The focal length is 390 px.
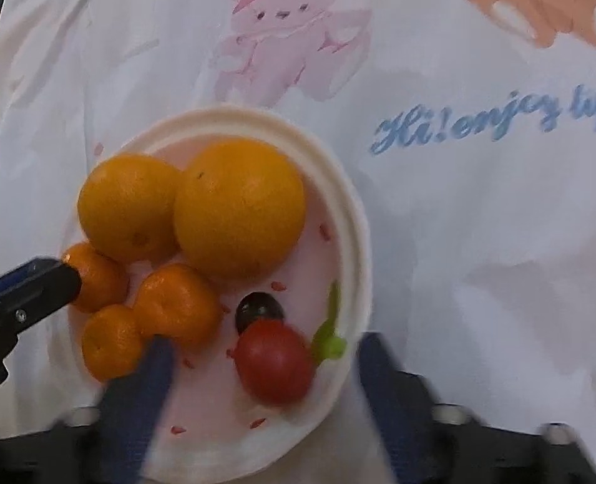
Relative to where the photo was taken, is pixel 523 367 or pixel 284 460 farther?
pixel 284 460

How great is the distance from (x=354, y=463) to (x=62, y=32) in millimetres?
451

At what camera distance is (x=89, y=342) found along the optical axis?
177 millimetres

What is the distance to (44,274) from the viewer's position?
14.3 centimetres

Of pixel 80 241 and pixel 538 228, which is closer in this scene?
pixel 538 228

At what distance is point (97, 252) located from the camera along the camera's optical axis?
0.633ft

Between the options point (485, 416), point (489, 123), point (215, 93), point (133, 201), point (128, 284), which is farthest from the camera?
point (215, 93)

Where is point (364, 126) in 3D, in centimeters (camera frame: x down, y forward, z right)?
(-5.5, 17.8, 3.2)

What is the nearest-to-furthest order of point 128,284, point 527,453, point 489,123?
point 527,453 → point 489,123 → point 128,284

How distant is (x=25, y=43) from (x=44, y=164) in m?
0.20

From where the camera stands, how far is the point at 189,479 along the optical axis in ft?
0.47

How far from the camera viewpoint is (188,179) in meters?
0.16

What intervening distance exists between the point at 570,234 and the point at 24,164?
0.37 meters

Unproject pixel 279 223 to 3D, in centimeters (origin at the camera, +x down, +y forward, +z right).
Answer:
(-0.7, 15.7, -0.8)

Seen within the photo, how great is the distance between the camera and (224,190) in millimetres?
152

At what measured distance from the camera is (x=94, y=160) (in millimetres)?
244

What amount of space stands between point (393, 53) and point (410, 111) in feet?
0.12

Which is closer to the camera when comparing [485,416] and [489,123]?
[485,416]

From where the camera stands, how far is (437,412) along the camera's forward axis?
7.8cm

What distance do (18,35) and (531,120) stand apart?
1.604 feet

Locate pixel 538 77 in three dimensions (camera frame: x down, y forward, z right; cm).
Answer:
(-7.8, 14.6, 11.7)

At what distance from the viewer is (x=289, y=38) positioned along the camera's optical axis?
0.21 meters

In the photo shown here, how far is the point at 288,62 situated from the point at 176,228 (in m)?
0.12
